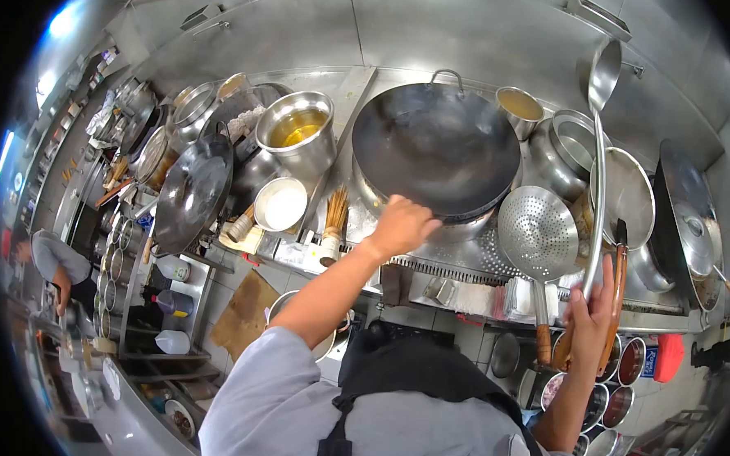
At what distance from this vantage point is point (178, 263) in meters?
1.40

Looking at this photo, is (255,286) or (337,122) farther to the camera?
(255,286)

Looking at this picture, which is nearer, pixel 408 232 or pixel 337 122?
pixel 408 232

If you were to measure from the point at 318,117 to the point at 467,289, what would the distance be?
0.67 m

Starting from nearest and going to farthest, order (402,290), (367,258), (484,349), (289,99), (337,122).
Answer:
(367,258) < (402,290) < (289,99) < (337,122) < (484,349)

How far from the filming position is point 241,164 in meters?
0.83

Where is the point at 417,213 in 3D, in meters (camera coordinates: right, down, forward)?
(0.097, -0.027, 0.457)

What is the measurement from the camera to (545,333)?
41.4 cm

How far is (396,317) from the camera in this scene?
4.426 ft

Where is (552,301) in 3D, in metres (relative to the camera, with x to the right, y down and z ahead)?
(0.480, 0.190, 0.497)

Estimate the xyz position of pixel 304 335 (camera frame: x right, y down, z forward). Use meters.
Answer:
(-0.096, 0.168, 0.363)

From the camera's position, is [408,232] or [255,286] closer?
[408,232]

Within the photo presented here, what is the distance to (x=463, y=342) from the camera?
123.6cm

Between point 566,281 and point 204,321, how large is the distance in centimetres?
212.1

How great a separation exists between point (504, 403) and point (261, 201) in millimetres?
771

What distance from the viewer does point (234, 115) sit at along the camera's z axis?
1007 mm

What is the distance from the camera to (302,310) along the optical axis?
14.44 inches

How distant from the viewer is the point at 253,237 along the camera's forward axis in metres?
0.75

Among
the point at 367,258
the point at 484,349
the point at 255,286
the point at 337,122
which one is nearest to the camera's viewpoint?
the point at 367,258

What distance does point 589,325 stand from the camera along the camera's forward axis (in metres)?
0.22

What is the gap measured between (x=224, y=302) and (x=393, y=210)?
64.22 inches

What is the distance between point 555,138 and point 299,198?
0.86 meters

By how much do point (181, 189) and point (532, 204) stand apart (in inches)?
50.43
